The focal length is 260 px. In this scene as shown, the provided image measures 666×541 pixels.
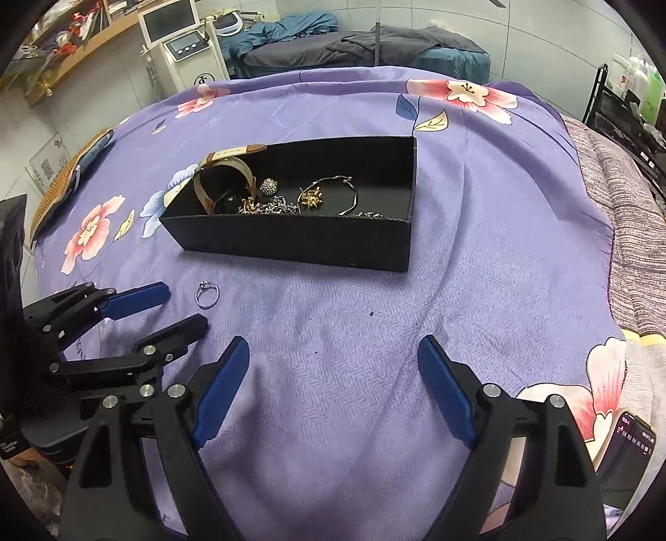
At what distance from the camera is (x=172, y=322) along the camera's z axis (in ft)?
0.53

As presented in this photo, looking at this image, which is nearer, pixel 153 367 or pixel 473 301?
pixel 153 367

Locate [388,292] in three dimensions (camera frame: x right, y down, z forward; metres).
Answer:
(0.031, 0.013, 0.141)

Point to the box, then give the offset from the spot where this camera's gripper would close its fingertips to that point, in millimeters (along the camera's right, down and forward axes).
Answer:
(291, 246), offset (-26, -51, 27)

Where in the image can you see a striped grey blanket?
(624, 199)

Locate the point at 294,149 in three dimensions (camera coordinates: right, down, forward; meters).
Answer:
(-0.031, -0.100, 0.196)

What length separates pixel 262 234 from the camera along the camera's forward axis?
0.15 metres

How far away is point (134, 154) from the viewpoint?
1.326ft

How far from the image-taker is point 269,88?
1.358 ft

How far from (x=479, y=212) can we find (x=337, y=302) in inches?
4.48

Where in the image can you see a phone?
[632, 436]

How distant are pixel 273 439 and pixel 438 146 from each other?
263 mm

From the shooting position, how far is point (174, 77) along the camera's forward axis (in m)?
0.88

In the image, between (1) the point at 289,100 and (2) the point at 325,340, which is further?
(1) the point at 289,100

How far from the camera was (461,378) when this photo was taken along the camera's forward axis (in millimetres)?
79

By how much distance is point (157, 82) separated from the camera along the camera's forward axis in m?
0.94

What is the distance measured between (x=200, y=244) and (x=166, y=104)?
75.3 centimetres

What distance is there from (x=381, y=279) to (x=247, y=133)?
12.20 inches

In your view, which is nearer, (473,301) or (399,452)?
(399,452)

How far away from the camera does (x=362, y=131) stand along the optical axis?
259mm
